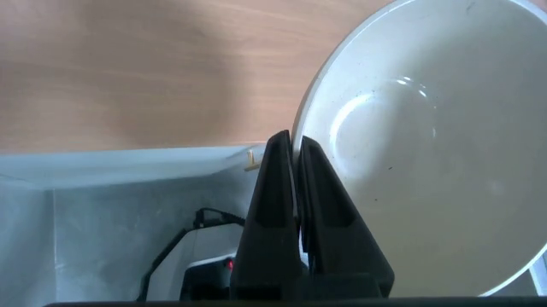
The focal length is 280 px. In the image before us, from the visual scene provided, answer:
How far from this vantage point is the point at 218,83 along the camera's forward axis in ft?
0.88

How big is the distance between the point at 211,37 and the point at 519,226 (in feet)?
0.91

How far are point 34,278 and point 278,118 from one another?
2.397 feet

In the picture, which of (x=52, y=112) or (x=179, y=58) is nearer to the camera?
(x=52, y=112)

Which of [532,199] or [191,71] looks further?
[191,71]

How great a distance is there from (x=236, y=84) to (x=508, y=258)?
24.1 centimetres

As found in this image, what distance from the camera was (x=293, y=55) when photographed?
0.32 meters

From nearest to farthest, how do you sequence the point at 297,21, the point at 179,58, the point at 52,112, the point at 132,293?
the point at 52,112, the point at 179,58, the point at 297,21, the point at 132,293

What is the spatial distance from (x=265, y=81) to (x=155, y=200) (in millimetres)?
781

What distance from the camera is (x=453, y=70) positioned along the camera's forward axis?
145mm

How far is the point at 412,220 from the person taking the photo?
0.517 feet

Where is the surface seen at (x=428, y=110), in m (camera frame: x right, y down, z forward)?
(0.091, -0.027, 0.159)

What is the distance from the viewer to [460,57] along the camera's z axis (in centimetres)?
13.9

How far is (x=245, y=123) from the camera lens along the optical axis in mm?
274

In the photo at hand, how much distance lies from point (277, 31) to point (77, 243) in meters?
0.89

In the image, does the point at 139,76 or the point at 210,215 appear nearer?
the point at 139,76

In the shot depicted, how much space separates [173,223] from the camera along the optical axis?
3.139ft

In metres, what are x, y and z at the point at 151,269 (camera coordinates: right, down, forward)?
(-0.383, 0.361, 0.884)

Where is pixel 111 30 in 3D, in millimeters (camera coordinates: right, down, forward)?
(-134, -107, 231)

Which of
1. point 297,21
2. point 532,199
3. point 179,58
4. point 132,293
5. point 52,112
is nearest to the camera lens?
point 532,199

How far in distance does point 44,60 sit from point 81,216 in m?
0.80

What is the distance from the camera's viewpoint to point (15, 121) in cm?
18.9

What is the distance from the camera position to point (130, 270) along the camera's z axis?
89.4 cm
